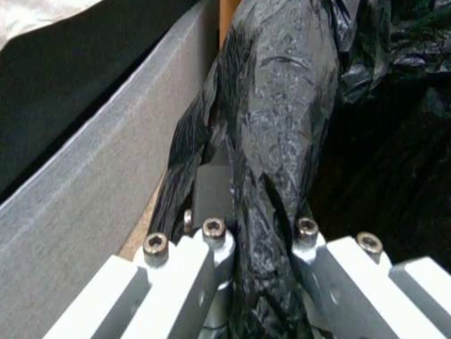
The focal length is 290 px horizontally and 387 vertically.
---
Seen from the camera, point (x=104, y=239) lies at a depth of 0.460 meters.
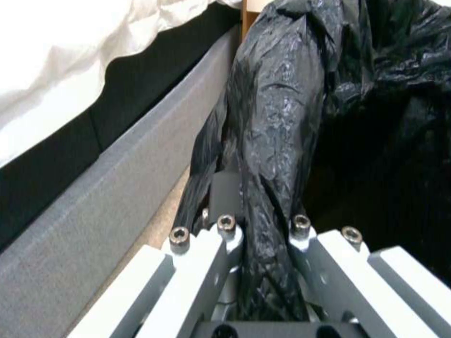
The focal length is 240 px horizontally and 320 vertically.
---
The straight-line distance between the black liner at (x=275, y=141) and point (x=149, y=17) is 0.405 meters.
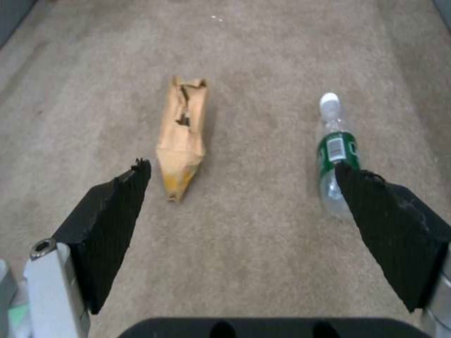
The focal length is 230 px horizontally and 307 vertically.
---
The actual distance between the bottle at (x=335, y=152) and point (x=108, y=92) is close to 0.514 meters.
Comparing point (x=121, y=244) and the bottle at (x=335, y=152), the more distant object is the bottle at (x=335, y=152).
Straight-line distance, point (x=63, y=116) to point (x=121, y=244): 0.569 meters.
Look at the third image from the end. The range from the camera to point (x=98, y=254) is 0.452 meters.
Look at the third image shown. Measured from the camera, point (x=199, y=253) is 0.343 meters away.
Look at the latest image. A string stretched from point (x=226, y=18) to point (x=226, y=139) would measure 0.333 meters.
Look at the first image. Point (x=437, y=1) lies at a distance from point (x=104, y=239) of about 0.459 meters.
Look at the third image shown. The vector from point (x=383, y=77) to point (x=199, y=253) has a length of 0.439 meters.
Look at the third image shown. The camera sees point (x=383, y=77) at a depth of 0.454 meters.
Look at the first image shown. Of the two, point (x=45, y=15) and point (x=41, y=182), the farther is point (x=41, y=182).
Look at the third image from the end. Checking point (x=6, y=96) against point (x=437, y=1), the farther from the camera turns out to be point (x=6, y=96).
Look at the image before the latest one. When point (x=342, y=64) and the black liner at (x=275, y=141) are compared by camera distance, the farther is point (x=342, y=64).
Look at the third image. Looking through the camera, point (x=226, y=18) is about 0.629 meters away.
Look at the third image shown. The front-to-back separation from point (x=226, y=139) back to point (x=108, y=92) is 0.116 meters.
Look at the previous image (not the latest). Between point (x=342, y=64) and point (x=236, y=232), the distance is 0.098 meters.
